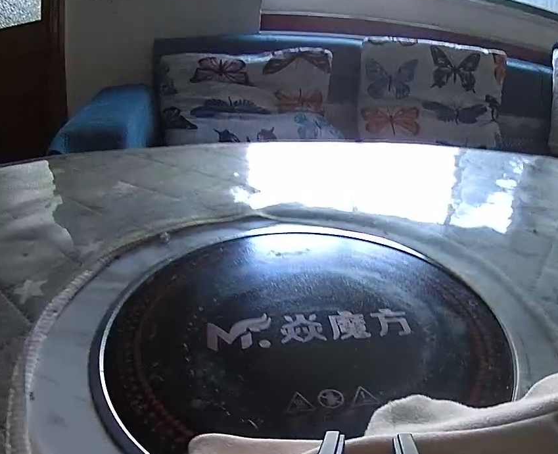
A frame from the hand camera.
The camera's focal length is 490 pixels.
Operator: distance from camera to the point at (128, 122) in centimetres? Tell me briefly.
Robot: 122.5 centimeters, roughly.
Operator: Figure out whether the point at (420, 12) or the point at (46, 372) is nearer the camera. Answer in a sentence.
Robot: I'd say the point at (46, 372).
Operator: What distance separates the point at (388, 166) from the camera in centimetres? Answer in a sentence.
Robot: The camera is 50.9 centimeters from the point at (388, 166).
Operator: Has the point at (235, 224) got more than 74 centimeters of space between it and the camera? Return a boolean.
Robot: False
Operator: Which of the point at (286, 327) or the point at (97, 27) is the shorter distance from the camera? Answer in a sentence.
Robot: I'd say the point at (286, 327).
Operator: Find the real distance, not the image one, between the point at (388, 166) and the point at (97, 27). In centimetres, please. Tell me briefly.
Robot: About 164.4 centimeters.
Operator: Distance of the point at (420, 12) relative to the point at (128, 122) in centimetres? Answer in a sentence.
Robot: I get 189.2 centimeters.
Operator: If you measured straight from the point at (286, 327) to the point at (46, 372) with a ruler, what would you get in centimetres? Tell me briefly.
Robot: About 13.2 centimeters, straight-line.
